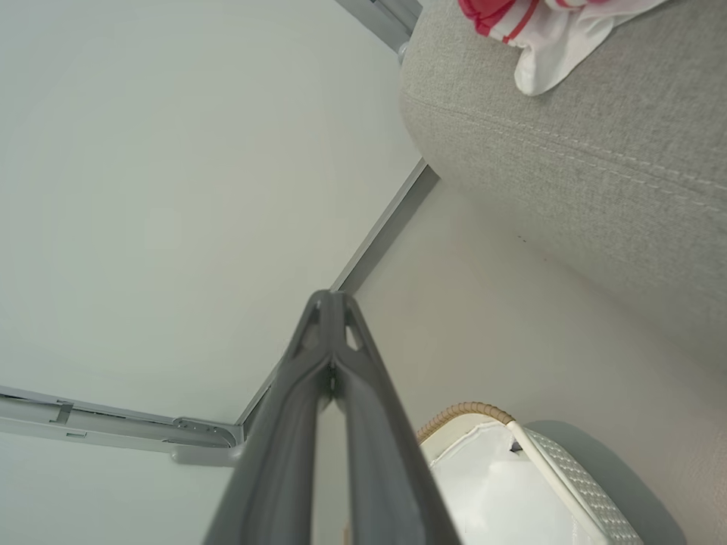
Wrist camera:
Depth check: which is nearer the camera, the surface at (4, 160) or the surface at (580, 64)? surface at (580, 64)
Depth estimate for the surface at (621, 22), please. (Unit: inches) Leave out the unit. 6.8
What's the z-distance of the surface at (59, 316) from the camera (inches)? Leave out the unit. 25.3
Tell me the distance from the camera to the surface at (91, 44). (Unit: inches) Leave out the unit. 18.2
Which of the surface at (560, 236) and the surface at (347, 100) is the camera farther from? surface at (347, 100)
Say how far the surface at (560, 236) is from the surface at (347, 100). (Unit: inches) Leave out the unit. 18.8
From the surface at (91, 44), how far is the surface at (4, 160) (inches)? Leave out the unit. 8.7
